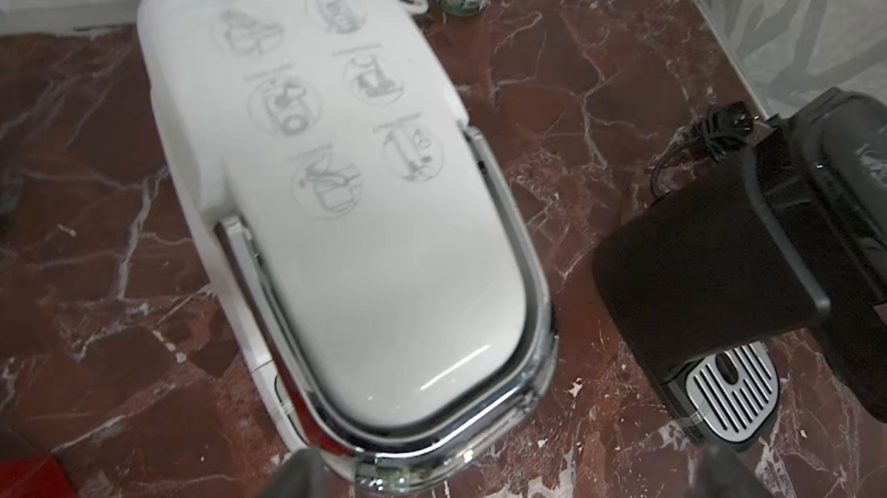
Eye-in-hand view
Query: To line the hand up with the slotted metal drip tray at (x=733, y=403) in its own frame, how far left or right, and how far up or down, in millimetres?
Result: Right by 195mm; down by 265mm
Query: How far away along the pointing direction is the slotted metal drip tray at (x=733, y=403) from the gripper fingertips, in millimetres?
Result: About 248mm
